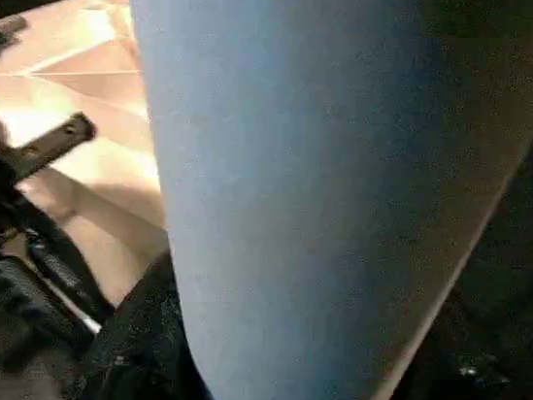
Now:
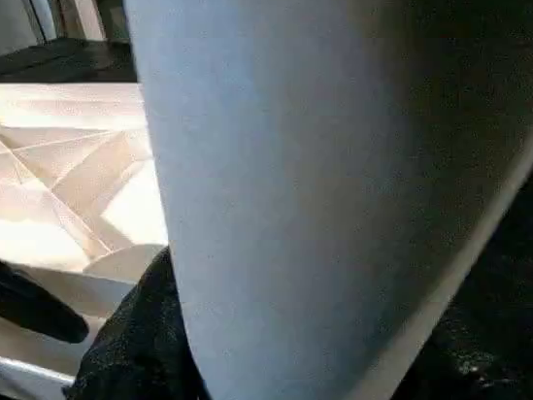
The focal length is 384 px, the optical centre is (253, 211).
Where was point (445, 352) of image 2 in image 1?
on the gripper
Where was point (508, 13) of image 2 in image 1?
on the gripper
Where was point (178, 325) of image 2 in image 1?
on the gripper
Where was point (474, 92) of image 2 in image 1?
on the gripper
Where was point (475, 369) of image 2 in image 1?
on the gripper
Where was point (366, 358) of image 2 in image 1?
on the gripper
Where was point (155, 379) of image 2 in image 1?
on the gripper
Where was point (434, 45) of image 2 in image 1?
on the gripper
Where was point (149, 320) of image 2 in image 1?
on the gripper
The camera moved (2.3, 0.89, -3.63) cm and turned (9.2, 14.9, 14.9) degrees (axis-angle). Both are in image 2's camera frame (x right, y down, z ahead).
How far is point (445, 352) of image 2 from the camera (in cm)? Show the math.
In image 1: it moves with the camera, so can't triangulate
Depth by eye ≈ 7.0 cm
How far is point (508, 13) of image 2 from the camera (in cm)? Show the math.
In image 1: it moves with the camera, so can't triangulate
Depth by eye ≈ 3.4 cm
